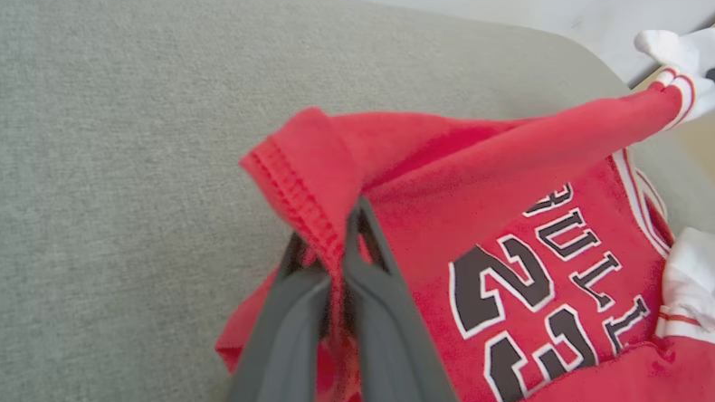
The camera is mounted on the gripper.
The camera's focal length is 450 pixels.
Q: Depth estimate for point (127, 372), please. Measure in cm.
A: 14.0 centimeters, roughly.
Q: Determine whether point (113, 69) is positioned at a distance of less than 11 centimeters from the camera.
A: No
Q: What's the camera depth reading for point (613, 383) (cm)?
A: Approximately 22.6 centimeters.
Q: quick q: point (694, 347) under 10 centimeters from the cam?
A: No
